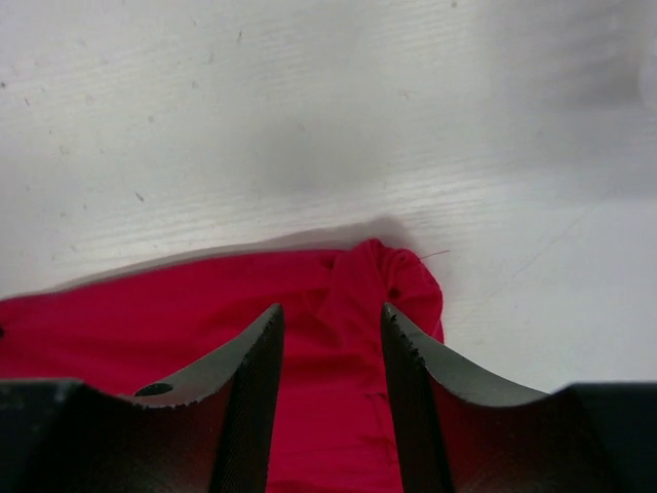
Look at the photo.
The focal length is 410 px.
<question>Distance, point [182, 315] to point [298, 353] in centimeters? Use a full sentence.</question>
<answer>Point [298, 353] lies at a distance from point [182, 315] of about 7.0 cm.</answer>
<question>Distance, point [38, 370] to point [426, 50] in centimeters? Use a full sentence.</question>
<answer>Point [426, 50] lies at a distance from point [38, 370] of about 28.0 cm.</answer>
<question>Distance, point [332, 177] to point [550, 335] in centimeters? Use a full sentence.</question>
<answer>Point [550, 335] lies at a distance from point [332, 177] of about 16.5 cm.</answer>
